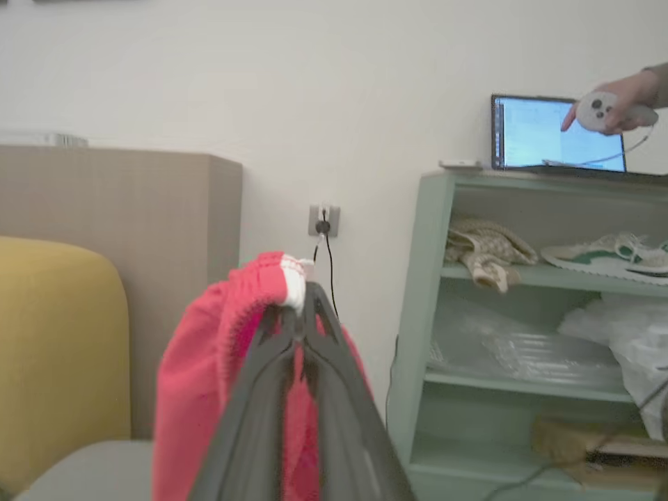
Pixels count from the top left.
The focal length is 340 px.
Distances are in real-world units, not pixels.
| est. distance the point at (338, 143) to the point at (211, 206) | 397 millimetres |
| the point at (511, 410) range from camera | 1052 millimetres |
| the point at (101, 388) depth (from camera) | 679 millimetres |
